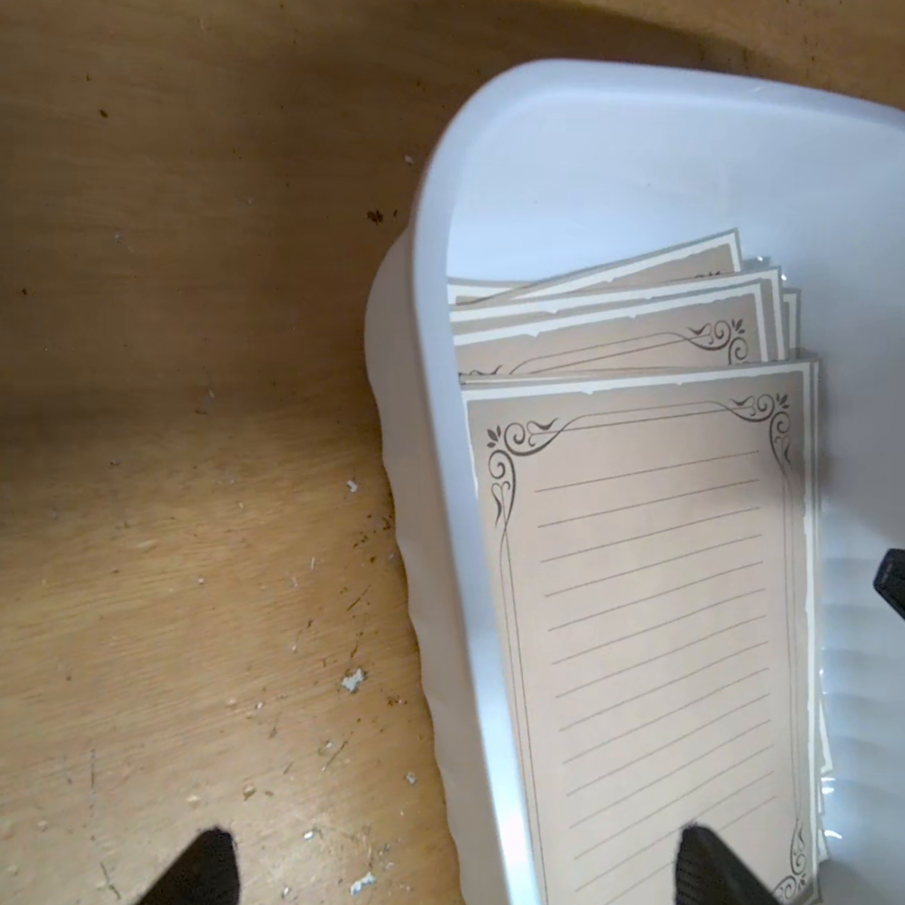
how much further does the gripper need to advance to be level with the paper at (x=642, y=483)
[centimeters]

Roughly 15.7 centimeters.

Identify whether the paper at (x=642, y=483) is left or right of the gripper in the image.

Confirmed: right.

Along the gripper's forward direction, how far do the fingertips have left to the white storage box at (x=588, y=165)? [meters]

Something like 0.127 meters.

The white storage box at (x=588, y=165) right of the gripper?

Yes

